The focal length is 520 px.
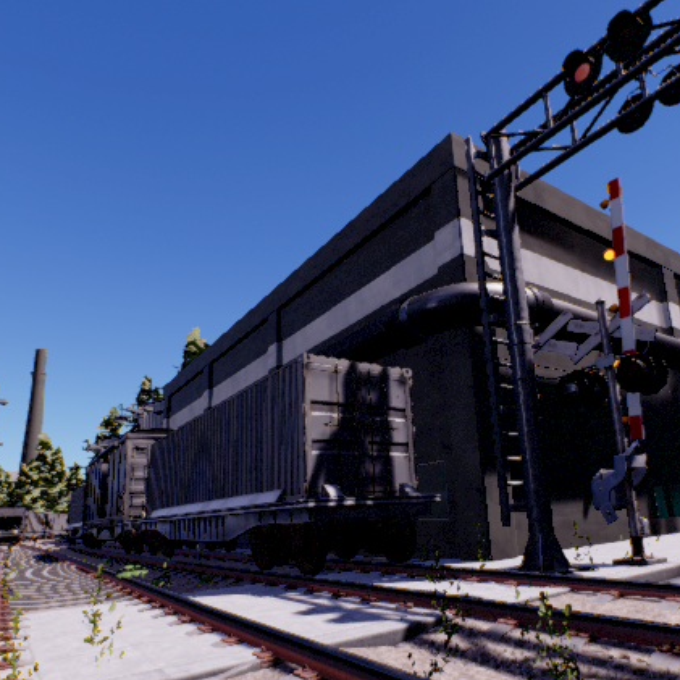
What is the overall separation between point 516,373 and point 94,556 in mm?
23762

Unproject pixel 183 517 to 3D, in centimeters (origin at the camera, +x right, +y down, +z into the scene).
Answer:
(-422, 490, 1416)

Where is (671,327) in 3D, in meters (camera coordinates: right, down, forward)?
(12.58, -0.49, 18.55)

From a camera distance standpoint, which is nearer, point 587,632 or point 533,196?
point 587,632

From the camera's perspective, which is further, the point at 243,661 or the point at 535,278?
the point at 535,278

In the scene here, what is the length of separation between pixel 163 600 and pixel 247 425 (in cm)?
451

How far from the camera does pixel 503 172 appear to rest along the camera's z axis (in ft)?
34.5

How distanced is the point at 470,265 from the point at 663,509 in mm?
10164

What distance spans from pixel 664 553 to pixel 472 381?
18.3ft

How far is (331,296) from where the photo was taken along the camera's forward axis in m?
19.2

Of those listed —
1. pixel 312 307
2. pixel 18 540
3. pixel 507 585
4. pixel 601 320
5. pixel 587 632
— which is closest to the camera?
pixel 587 632

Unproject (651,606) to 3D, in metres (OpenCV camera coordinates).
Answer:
(3.63, 3.09, 5.34)

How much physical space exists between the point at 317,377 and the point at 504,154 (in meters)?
6.11

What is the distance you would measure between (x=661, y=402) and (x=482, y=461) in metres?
9.87

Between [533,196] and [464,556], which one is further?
[533,196]

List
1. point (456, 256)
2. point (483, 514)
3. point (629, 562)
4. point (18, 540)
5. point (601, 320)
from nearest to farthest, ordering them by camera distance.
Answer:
point (629, 562)
point (601, 320)
point (483, 514)
point (456, 256)
point (18, 540)

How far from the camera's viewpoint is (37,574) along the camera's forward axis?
51.3 feet

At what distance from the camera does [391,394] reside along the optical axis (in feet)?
34.4

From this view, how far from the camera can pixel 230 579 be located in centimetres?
1089

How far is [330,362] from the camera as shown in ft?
32.6

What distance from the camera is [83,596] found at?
378 inches

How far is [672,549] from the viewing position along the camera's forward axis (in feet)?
34.3

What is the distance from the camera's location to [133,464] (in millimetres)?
20965
